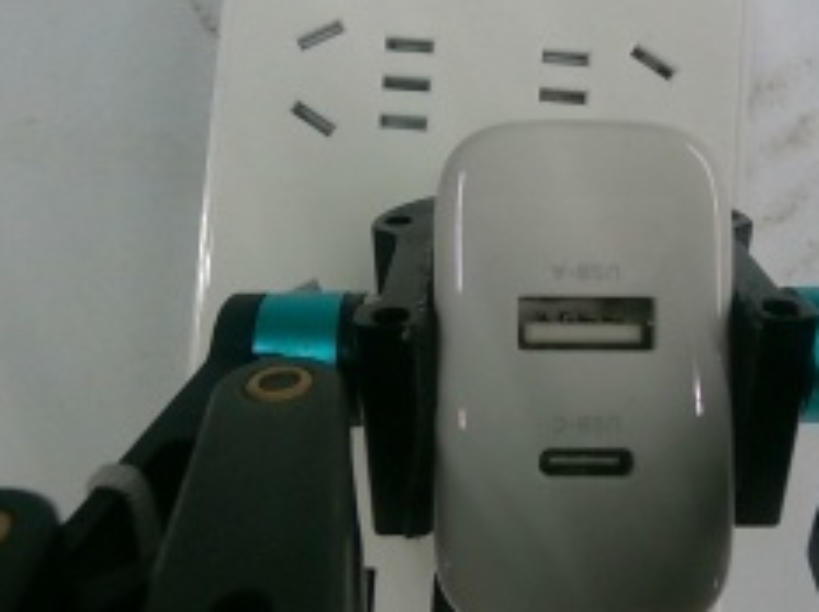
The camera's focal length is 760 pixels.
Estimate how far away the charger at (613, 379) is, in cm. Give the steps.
True span ~ 3.3 cm
Edge pixels: (439, 379), (726, 379)
Span in the image = 726 - 439 = 287 px
Distance from the camera = focal length * true span / span in the image = 760 * 3.3 / 287 = 8.7 cm
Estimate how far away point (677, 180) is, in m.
0.091
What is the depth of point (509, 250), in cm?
9.0
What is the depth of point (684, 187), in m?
0.091
